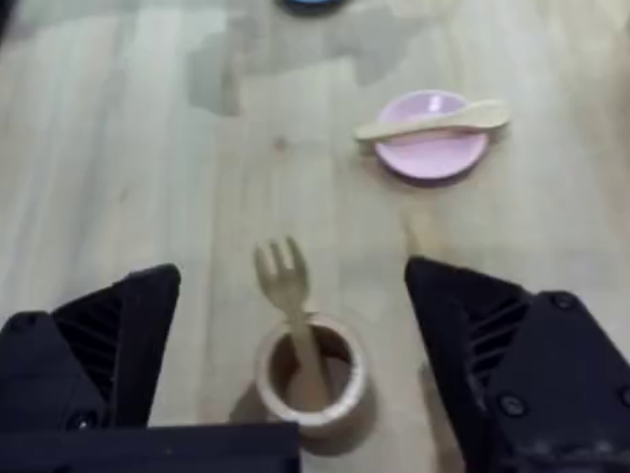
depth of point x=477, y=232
33.8 centimetres
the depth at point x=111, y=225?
37.7 centimetres
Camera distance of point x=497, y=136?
36.8 centimetres
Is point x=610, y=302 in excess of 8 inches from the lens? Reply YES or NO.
YES
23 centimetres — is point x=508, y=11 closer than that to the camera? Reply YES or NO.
NO
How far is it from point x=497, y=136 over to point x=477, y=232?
8.1 centimetres
